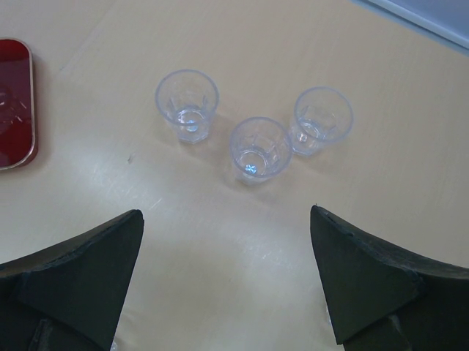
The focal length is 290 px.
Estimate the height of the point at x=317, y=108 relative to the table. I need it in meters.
0.031m.
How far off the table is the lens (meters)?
0.332m.
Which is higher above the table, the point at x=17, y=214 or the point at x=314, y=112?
The point at x=314, y=112.
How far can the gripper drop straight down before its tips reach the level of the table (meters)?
0.183m.
